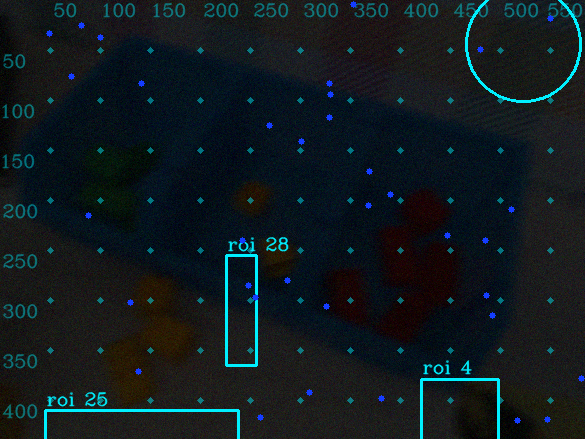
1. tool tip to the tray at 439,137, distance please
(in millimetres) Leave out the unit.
431
